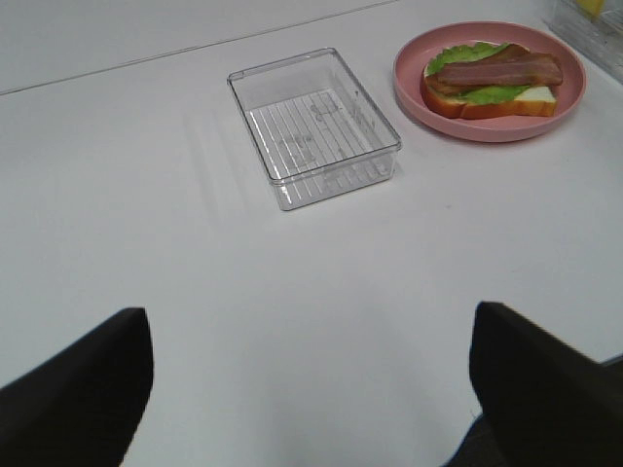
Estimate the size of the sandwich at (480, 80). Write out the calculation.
Real size ≈ 15.2 cm
Edge pixels: (421, 80), (562, 80)
Size in the image = 562 - 421 = 141 px
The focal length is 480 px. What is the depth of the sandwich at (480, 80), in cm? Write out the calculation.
Distance from the camera = focal length · real size / size in the image = 480 · 15.2 / 141 = 51.7 cm
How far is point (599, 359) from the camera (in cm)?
35.9
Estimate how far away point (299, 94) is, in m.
0.594
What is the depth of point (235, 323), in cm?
39.7
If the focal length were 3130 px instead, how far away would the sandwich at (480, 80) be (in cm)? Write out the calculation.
Distance from the camera = focal length · real size / size in the image = 3130 · 15.2 / 141 = 337.4 cm
